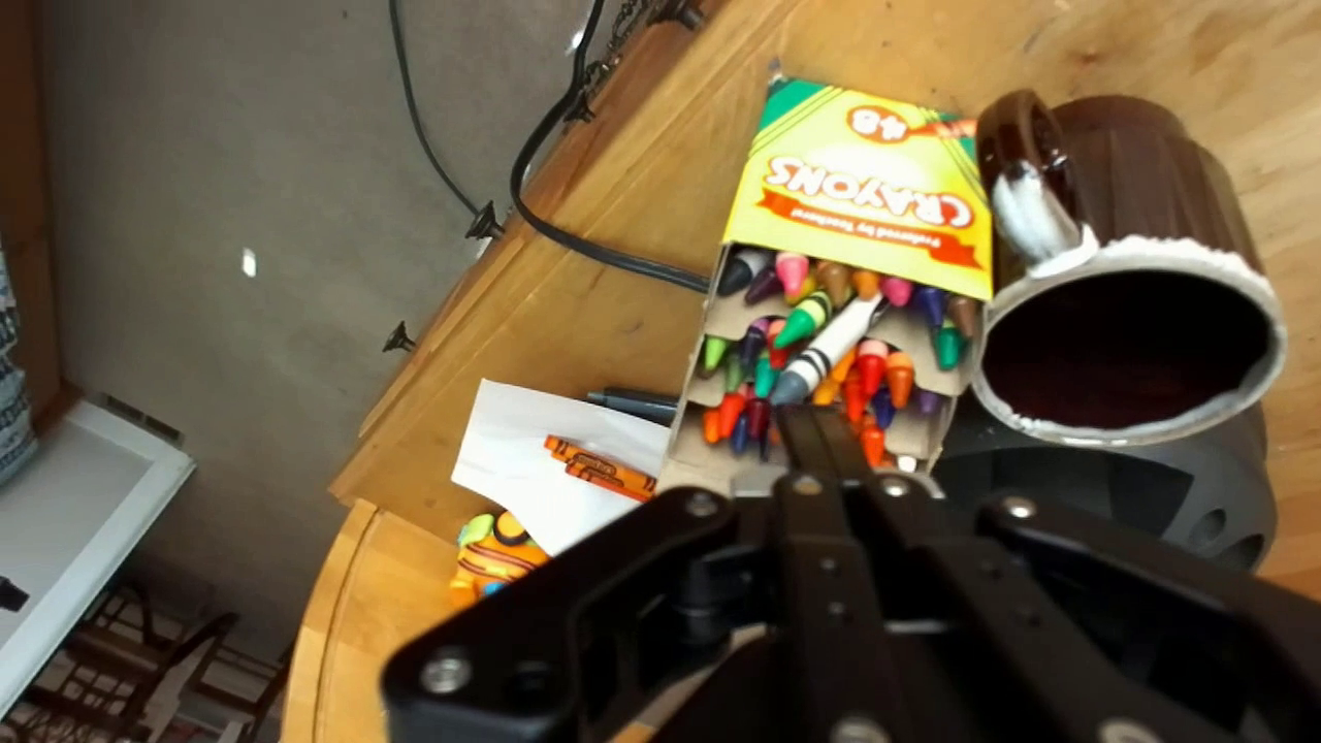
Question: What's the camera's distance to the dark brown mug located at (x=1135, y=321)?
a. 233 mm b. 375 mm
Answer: a. 233 mm

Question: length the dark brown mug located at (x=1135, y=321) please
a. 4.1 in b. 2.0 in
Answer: a. 4.1 in

